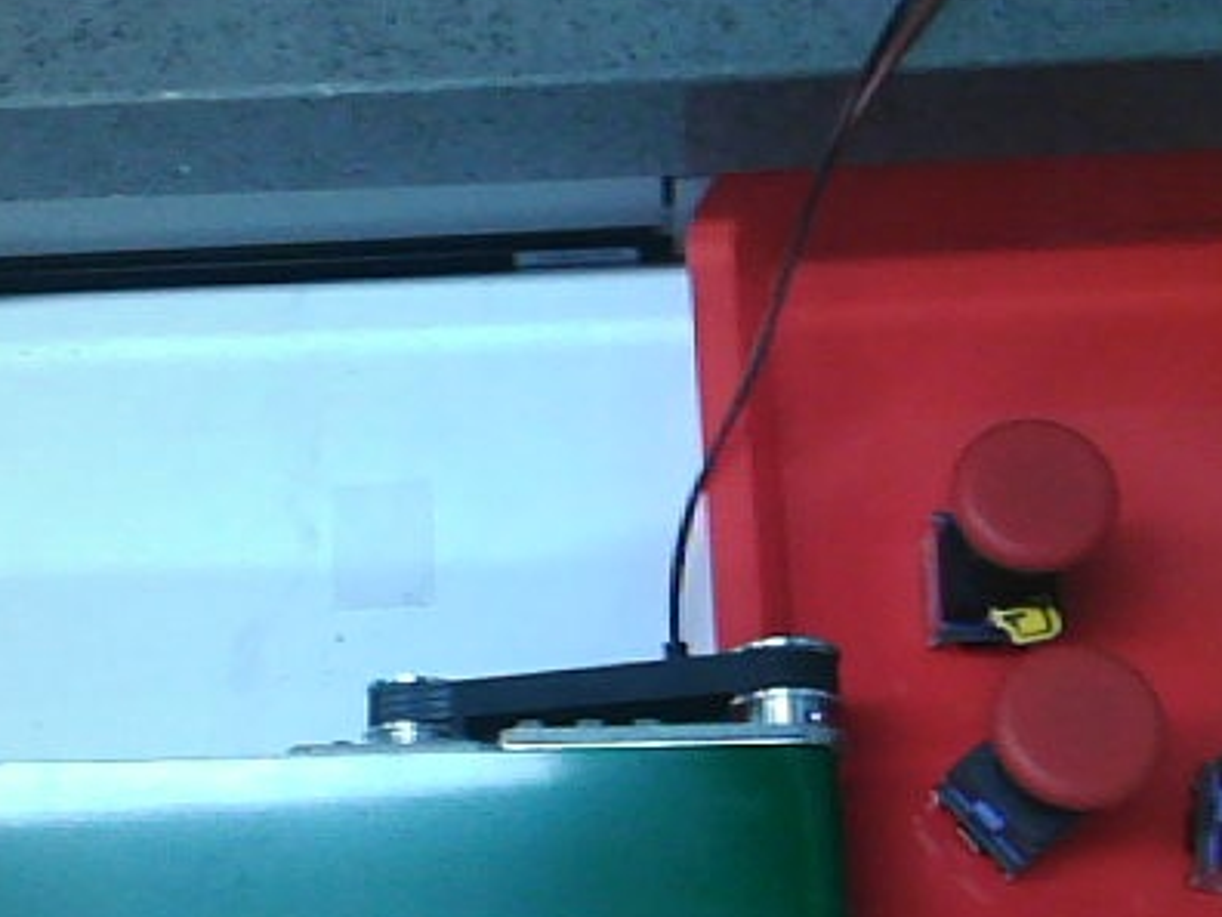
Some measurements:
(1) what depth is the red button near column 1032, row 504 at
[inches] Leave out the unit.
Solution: 13.8
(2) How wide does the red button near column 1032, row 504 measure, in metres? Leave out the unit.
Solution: 0.037
